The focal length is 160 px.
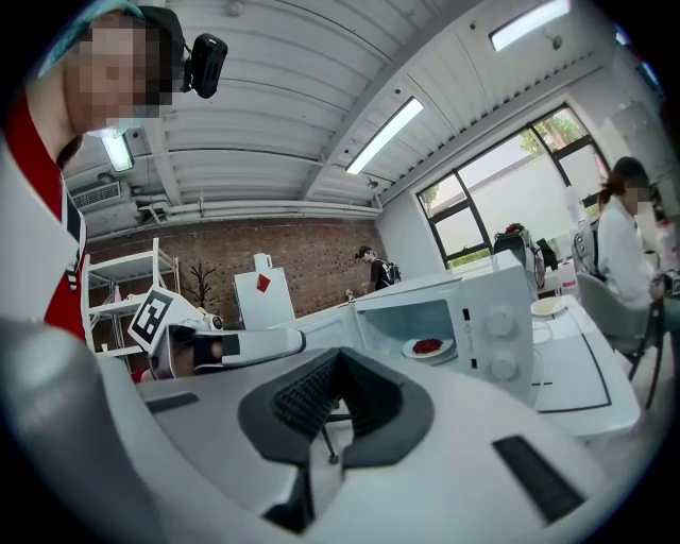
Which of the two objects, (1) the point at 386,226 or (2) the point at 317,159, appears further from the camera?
(1) the point at 386,226

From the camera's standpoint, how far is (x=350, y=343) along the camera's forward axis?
0.402 m

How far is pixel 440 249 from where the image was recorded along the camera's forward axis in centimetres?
268.3

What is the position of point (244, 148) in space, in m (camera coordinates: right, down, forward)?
(-1.051, -1.323, 1.352)

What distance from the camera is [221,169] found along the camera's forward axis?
4.790 feet

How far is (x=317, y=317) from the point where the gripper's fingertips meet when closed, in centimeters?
28.0

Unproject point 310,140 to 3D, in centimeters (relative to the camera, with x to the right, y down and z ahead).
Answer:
(-34.7, -149.7, 156.2)

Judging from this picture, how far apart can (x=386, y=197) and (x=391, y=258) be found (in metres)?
1.345

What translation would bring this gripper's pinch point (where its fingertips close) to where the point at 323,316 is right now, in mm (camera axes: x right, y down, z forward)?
(-35, 65, 275)

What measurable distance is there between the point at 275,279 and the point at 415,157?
288.9 cm

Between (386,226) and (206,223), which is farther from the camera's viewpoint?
(386,226)

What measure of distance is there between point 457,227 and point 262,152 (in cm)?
313.2

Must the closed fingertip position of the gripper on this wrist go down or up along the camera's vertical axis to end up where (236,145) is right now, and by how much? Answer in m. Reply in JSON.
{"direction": "up", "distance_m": 1.370}

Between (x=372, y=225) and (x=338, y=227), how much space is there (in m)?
0.976

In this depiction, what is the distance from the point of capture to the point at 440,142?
1935mm

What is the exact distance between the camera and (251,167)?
163.5cm

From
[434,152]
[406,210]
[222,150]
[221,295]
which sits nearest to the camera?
[222,150]

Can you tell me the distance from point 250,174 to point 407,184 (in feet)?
8.770

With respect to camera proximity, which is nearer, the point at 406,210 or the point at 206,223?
the point at 206,223

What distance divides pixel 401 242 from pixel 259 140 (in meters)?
2.949

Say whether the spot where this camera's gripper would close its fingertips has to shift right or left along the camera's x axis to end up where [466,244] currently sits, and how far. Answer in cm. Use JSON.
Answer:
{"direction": "right", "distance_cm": 217.4}

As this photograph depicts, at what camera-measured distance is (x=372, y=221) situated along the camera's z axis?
359.3 centimetres

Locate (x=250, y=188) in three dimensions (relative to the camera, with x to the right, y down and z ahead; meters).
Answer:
(-1.288, -1.140, 1.963)

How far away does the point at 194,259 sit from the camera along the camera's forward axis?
1615 millimetres

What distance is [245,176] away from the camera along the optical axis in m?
1.740

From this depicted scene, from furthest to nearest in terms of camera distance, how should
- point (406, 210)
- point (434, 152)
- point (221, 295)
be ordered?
1. point (406, 210)
2. point (434, 152)
3. point (221, 295)

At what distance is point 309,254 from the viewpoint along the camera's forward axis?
8.255 ft
